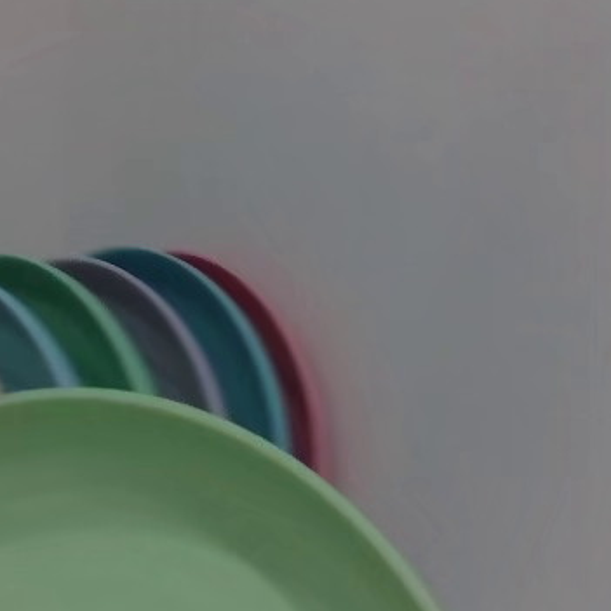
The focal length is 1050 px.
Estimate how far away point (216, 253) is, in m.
0.523
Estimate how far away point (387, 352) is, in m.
0.476
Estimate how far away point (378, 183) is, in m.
0.473
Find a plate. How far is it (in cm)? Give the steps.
Pixel: (223, 329)
Opposite edges: (139, 249), (288, 426)
Size in the image = √((288 − 139)² + (426 − 249)²) = 231 px
Real size ≈ 10.8 cm
Depth = focal length × real size ÷ size in the image = 1050 × 10.8 ÷ 231 = 49.1 cm
